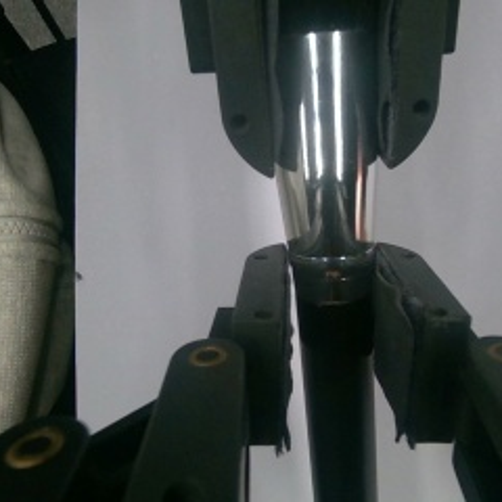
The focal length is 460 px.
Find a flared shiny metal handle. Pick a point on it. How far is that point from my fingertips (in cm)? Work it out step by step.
Where the fingertips would meet: at (325, 277), depth ≈ 11.2 cm
Flared shiny metal handle: at (325, 151), depth ≈ 7.5 cm
Forward = object depth - fingertip depth = 7.5 - 11.2 = -3.7 cm
Right of the fingertips ≈ -0.3 cm
Down from the fingertips ≈ -2.3 cm
Distance = sqrt(forward^2 + right^2 + down^2) = sqrt((-3.7)^2 + (-0.3)^2 + (-2.3)^2) = 4.4 cm
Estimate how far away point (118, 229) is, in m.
0.180
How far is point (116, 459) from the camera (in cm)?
6.0
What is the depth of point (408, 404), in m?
0.074
